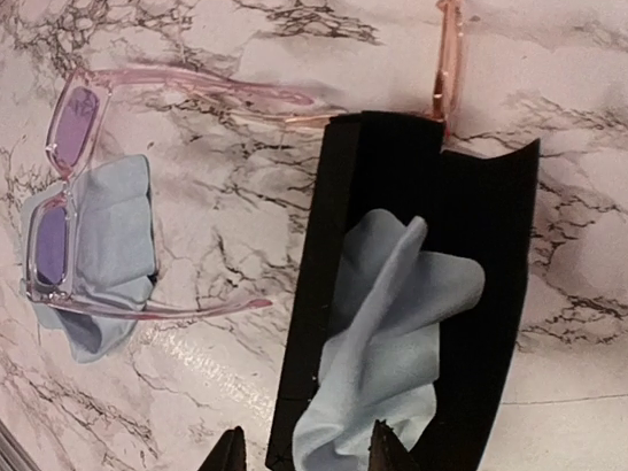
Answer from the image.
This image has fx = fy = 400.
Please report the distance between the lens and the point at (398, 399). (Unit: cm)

14.8 centimetres

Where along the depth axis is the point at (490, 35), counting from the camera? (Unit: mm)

179 millimetres

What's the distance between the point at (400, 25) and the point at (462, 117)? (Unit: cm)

6.2 centimetres

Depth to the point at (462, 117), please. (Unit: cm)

18.1 centimetres

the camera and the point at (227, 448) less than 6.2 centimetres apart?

no

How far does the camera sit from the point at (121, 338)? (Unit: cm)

21.5 centimetres

